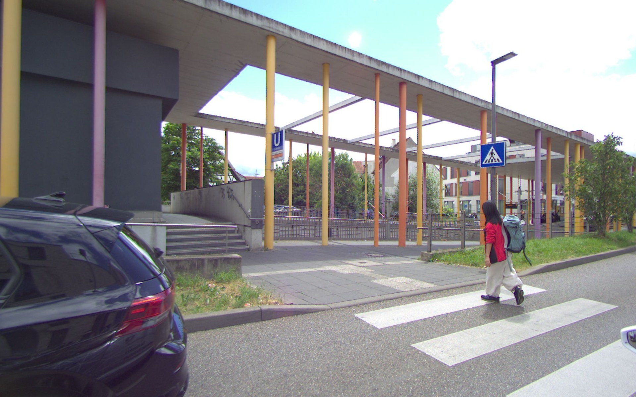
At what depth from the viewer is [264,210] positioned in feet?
32.1

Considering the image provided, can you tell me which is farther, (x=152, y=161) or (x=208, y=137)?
(x=208, y=137)

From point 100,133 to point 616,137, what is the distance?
17.7 meters

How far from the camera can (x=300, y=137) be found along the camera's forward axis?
24.6 m

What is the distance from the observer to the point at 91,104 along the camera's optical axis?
7778 mm

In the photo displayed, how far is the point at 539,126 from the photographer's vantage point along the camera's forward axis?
19.5 m

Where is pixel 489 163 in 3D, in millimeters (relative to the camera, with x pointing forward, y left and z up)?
(8447, -4381, 935)

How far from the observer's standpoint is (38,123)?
301 inches

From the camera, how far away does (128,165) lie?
343 inches

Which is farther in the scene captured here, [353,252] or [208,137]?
[208,137]

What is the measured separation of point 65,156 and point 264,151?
16.1ft

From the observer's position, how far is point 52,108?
7866 mm

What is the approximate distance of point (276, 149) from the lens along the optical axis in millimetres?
9264

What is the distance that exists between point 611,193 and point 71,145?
18539mm

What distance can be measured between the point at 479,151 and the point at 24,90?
11.2 meters

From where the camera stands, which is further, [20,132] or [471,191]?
[471,191]

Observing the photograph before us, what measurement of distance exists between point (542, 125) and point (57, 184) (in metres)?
23.1

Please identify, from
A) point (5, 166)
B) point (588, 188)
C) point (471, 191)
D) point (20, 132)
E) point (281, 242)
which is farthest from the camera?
point (471, 191)

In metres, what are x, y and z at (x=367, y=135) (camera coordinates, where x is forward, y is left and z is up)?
(23.32, -3.35, 4.51)

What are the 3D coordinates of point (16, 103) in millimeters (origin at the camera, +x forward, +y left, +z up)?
(7395, 6884, 2120)

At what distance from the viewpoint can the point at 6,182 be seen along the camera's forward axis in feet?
21.4

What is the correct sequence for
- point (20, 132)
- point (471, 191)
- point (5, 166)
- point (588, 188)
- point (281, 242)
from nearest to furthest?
point (5, 166)
point (20, 132)
point (281, 242)
point (588, 188)
point (471, 191)

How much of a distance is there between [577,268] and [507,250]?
14.4ft
